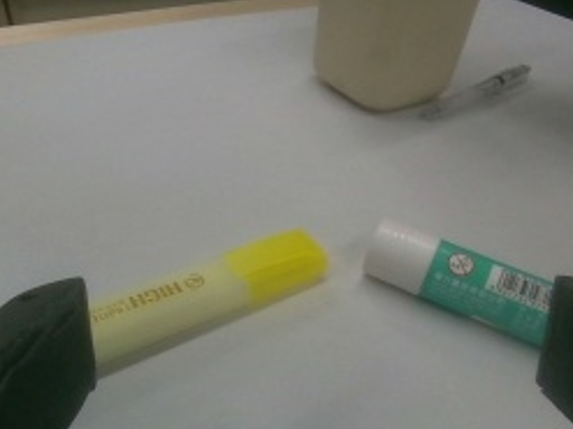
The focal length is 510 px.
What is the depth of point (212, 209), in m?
0.247
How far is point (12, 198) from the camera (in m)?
0.240
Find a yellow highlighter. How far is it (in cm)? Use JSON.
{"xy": [260, 272], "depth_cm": 20.0}
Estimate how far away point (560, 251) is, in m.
0.248
